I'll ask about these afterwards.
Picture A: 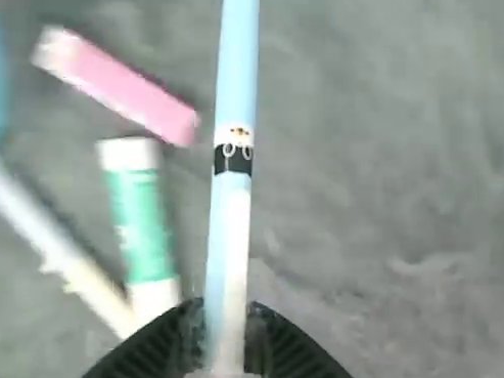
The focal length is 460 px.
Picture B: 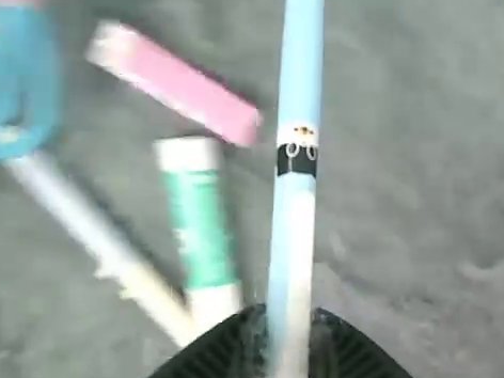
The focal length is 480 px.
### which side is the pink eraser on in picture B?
left

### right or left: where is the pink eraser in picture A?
left

